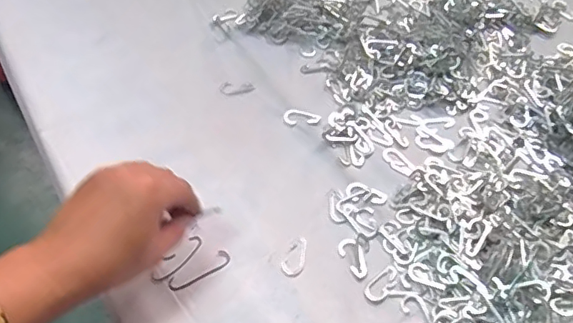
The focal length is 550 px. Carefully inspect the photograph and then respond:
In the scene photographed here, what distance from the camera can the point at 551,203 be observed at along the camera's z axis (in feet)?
1.61

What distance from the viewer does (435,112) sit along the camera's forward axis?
0.58 metres

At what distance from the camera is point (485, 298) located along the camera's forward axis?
0.43 m

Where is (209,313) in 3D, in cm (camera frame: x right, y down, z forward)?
(-5.9, 11.7, 42.3)

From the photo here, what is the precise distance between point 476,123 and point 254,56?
255 millimetres

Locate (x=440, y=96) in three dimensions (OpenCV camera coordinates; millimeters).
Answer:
(167, -70, 594)

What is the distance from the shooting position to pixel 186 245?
463 mm

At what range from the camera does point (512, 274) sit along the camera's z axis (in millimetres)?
433

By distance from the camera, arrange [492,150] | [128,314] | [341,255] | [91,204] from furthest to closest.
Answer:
1. [492,150]
2. [341,255]
3. [128,314]
4. [91,204]

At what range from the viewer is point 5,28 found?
628 mm

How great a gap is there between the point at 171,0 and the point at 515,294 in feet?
1.70

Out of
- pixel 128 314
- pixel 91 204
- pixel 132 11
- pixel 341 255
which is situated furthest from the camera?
pixel 132 11

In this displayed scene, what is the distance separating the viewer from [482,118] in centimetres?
58.0

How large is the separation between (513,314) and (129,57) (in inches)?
18.19

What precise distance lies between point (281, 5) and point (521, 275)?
1.309 feet

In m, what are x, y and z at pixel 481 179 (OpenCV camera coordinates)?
(0.184, 0.017, 0.516)

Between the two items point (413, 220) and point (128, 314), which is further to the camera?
point (413, 220)

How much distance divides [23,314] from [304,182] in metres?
0.27

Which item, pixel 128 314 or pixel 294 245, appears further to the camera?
pixel 294 245

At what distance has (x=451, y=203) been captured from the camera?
1.609 feet

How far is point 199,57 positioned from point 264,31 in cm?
8.6

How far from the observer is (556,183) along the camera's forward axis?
519 millimetres

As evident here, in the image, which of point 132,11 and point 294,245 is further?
point 132,11
